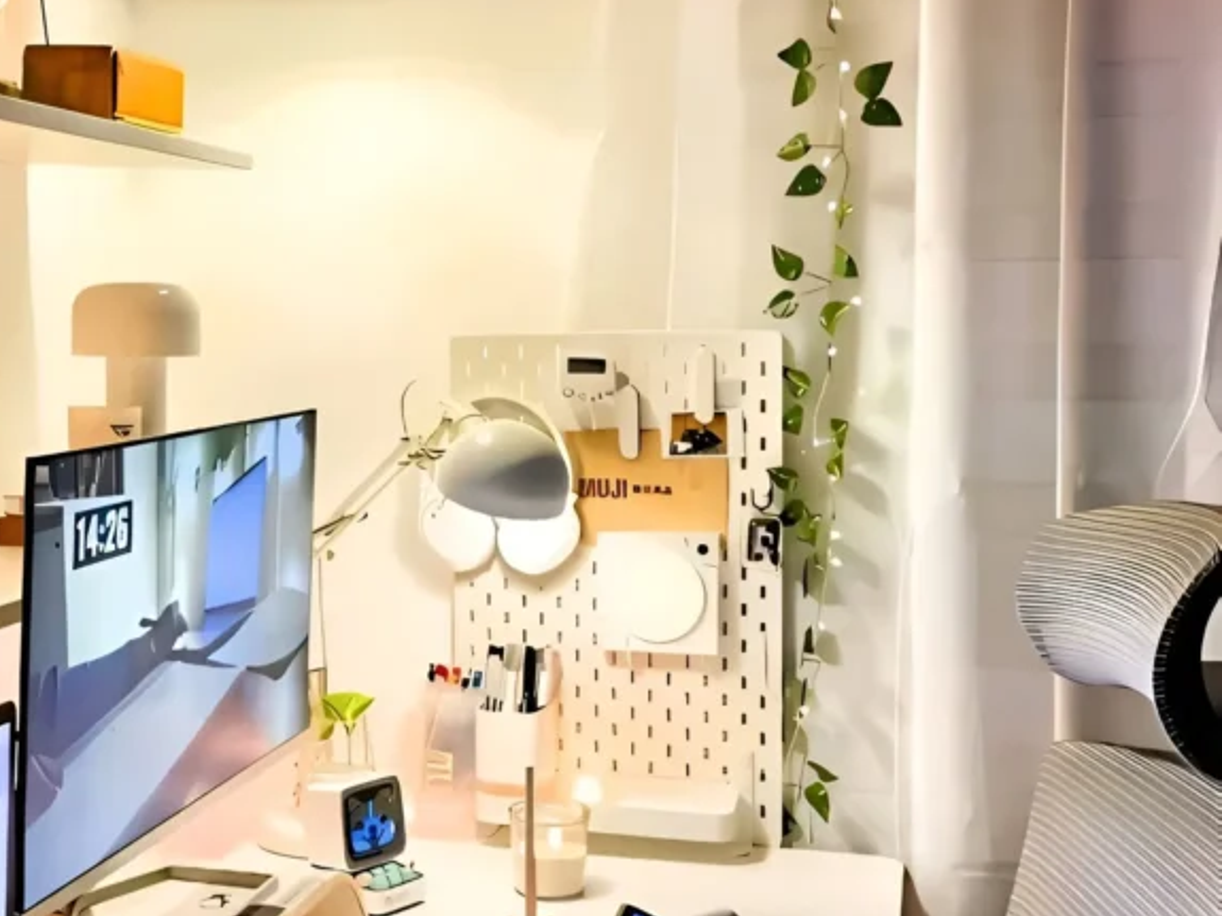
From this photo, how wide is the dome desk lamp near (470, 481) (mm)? 128 millimeters
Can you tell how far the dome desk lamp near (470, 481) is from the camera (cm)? 197.3 centimeters
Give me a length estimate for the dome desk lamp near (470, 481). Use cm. 36.2 centimeters
